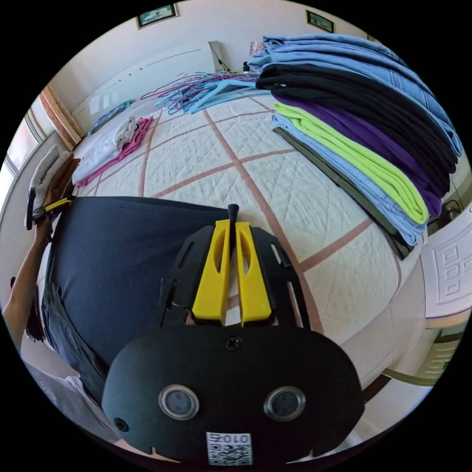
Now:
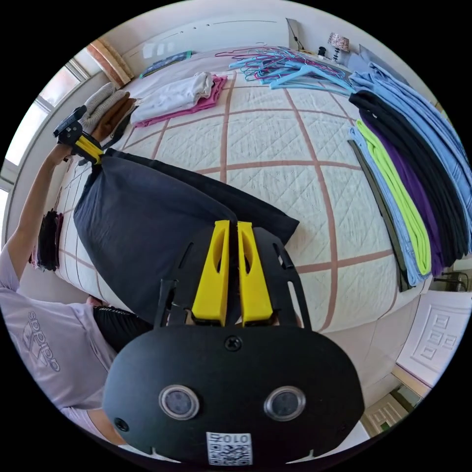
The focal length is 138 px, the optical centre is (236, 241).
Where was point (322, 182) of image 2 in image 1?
[247, 178]
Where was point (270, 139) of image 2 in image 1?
[184, 159]
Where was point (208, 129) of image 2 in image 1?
[131, 171]
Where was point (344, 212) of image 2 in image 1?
[286, 200]
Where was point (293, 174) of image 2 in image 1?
[211, 183]
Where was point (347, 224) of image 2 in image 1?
[295, 213]
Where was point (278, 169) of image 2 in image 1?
[194, 185]
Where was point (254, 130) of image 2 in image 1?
[170, 156]
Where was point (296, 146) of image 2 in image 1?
[213, 155]
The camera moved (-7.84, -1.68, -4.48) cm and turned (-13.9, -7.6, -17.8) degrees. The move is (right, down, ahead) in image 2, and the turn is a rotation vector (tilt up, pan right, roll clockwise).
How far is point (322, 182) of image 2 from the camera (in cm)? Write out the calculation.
In image 1: (247, 178)
Lens distortion: too large to triangulate
Estimated depth ≈ 20.5 cm
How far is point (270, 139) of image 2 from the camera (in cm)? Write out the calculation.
In image 1: (184, 159)
Lens distortion: too large to triangulate
Estimated depth ≈ 23.0 cm
